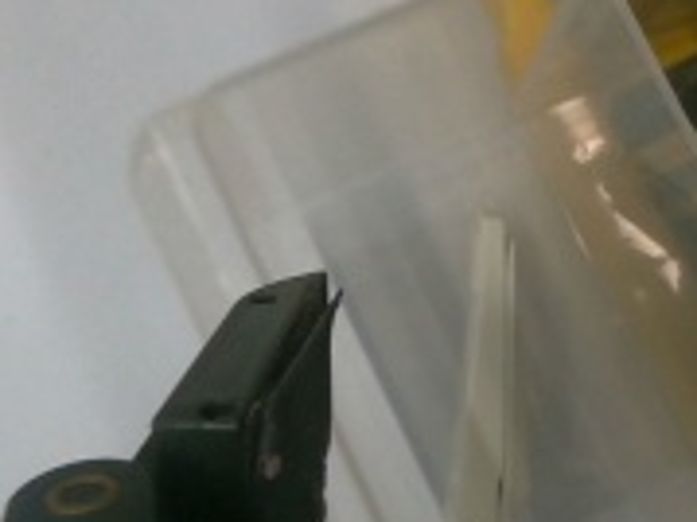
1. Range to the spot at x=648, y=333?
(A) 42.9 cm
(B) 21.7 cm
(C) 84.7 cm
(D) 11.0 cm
B
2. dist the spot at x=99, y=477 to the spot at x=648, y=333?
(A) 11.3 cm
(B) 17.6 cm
B
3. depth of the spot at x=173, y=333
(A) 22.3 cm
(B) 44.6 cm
A
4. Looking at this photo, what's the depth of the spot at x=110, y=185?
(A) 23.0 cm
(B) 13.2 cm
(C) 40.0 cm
A
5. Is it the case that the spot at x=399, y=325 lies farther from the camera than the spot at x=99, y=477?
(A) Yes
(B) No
A
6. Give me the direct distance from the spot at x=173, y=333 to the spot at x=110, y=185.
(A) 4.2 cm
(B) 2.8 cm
A
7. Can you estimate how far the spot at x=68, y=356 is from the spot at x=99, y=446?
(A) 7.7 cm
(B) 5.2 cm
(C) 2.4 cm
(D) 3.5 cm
C
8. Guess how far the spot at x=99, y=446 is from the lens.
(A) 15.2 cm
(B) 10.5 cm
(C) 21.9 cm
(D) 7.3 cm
C
